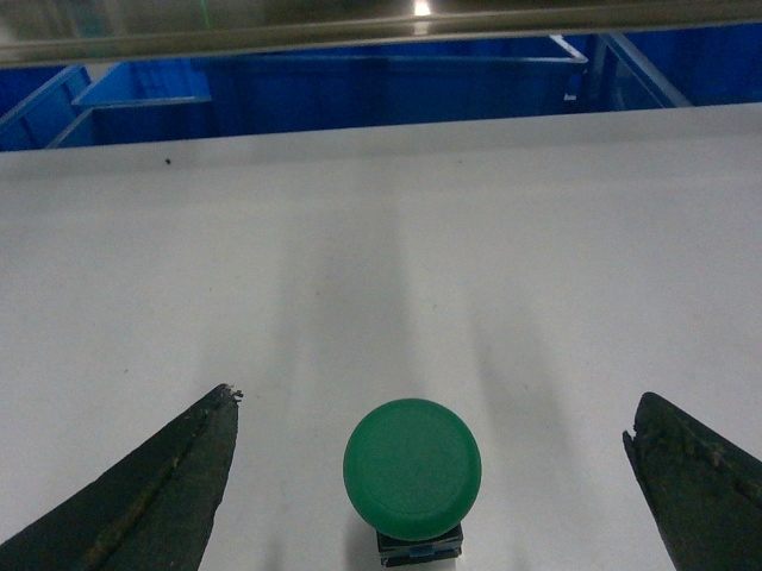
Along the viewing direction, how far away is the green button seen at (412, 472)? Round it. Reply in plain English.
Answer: In camera coordinates, the green button seen at (412, 472) has a depth of 13 centimetres.
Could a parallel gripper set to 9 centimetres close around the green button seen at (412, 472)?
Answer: yep
